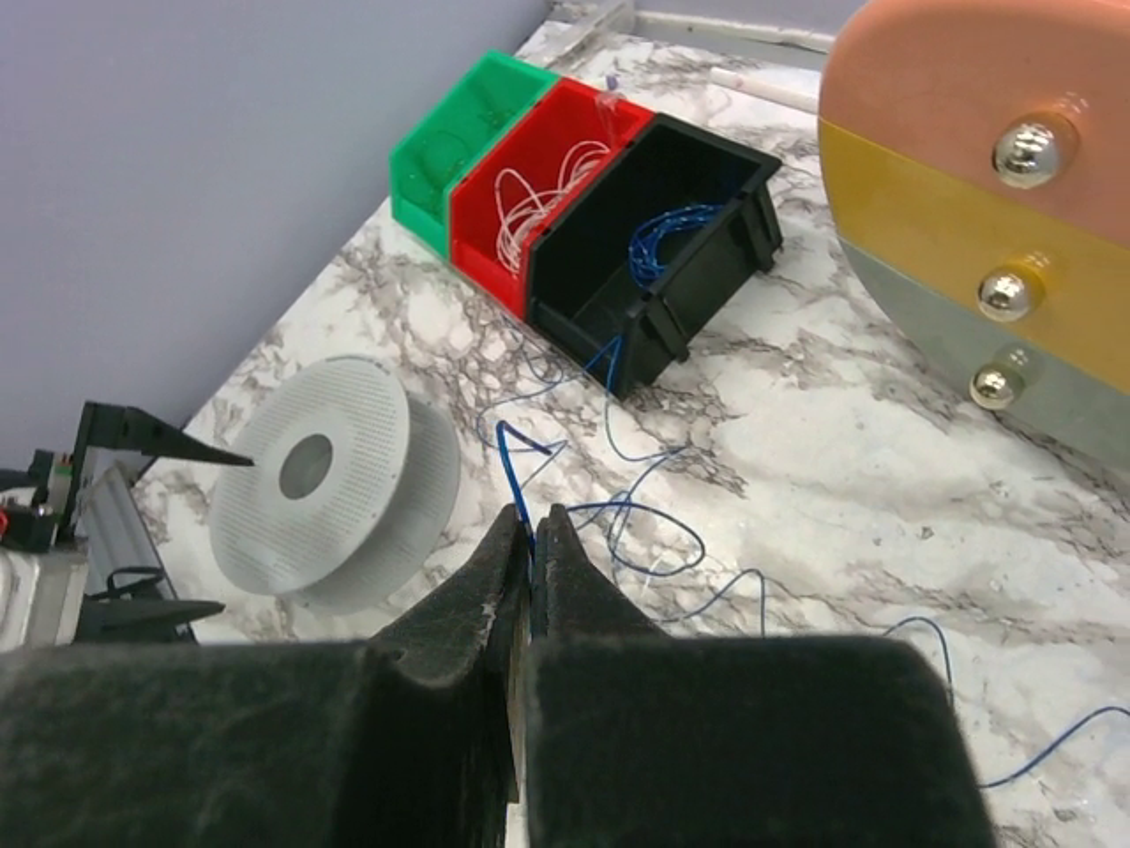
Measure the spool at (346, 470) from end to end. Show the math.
Actual size ≈ 17.5 cm
Opposite edges: (284, 595), (393, 377)
Size in the image = √((393 - 284)² + (595 - 377)²) = 244 px
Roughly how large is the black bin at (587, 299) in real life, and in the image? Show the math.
Actual size ≈ 18.7 cm
Opposite edges: (562, 350), (750, 149)
Size in the image = √((750 - 562)² + (350 - 149)²) = 275 px
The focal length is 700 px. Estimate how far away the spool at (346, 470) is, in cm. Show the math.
Distance = focal length · actual size / size in the image = 700 · 17.5 / 244 = 50.2 cm
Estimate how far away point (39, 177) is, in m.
0.612
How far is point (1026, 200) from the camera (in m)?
0.244
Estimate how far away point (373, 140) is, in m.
0.785
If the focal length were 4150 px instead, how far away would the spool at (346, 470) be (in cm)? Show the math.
Distance = focal length · actual size / size in the image = 4150 · 17.5 / 244 = 297.6 cm
